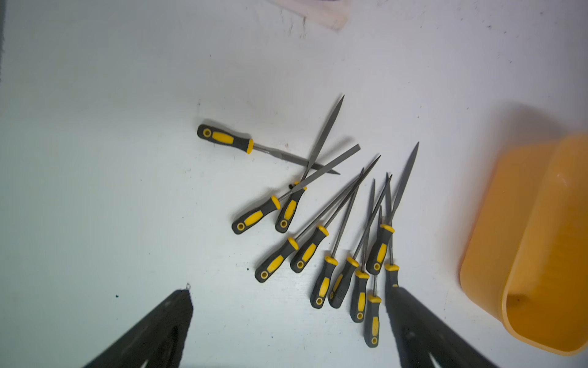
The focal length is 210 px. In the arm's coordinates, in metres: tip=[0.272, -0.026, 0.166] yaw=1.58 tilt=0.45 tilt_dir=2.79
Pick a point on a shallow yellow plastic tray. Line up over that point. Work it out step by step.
Shallow yellow plastic tray: at (523, 276)
Where the gripper would land: (268, 218)
Gap right in the picture ≈ 0.399 m
Gap up in the picture ≈ -0.102 m
Picture right, in the arm's axes = (cos(yaw), sin(yaw)) = (cos(1.58), sin(1.58)) = (-0.009, 1.000)
Picture up, in the arm's axes = (-sin(yaw), cos(yaw)) = (-1.000, -0.009)
Move = gap right · picture right + gap up · picture up = 0.399 · (-0.009, 1.000) + (-0.102) · (-1.000, -0.009) = (0.098, 0.400) m
Target = tip + move = (0.272, -0.026) + (0.098, 0.400) = (0.370, 0.374) m
Length of the move = √(0.098² + 0.400²) = 0.412 m
Lined up before the move (within 0.02 m)? 0.412 ≥ 0.02, so no
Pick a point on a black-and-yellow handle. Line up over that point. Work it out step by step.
Black-and-yellow handle: at (272, 263)
Where the gripper would land: (268, 218)
Gap right in the picture ≈ 0.003 m
Gap up in the picture ≈ -0.048 m
Picture right, in the arm's axes = (cos(yaw), sin(yaw)) = (cos(1.58), sin(1.58)) = (-0.009, 1.000)
Picture up, in the arm's axes = (-sin(yaw), cos(yaw)) = (-1.000, -0.009)
Move = gap right · picture right + gap up · picture up = 0.003 · (-0.009, 1.000) + (-0.048) · (-1.000, -0.009) = (0.048, 0.003) m
Target = tip + move = (0.272, -0.026) + (0.048, 0.003) = (0.320, -0.023) m
Length of the move = √(0.048² + 0.003²) = 0.048 m
Lined up before the move (within 0.02 m)? 0.048 ≥ 0.02, so no
